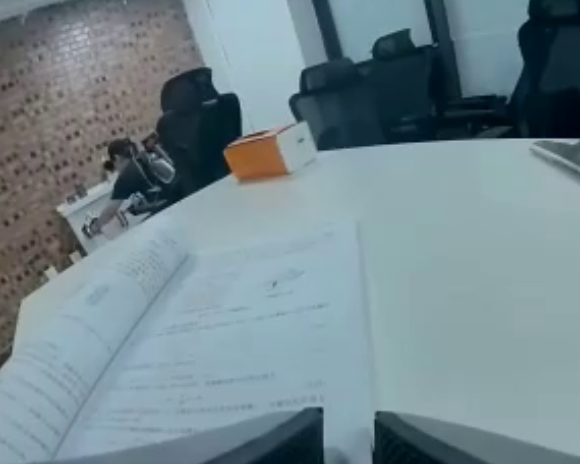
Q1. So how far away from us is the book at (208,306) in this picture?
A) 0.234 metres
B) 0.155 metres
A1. A

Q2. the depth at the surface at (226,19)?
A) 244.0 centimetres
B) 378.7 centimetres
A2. A

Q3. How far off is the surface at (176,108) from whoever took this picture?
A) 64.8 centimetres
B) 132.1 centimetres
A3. B

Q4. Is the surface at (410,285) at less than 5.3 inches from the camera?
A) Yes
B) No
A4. B

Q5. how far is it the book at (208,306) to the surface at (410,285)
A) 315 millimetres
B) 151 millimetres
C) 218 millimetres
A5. B

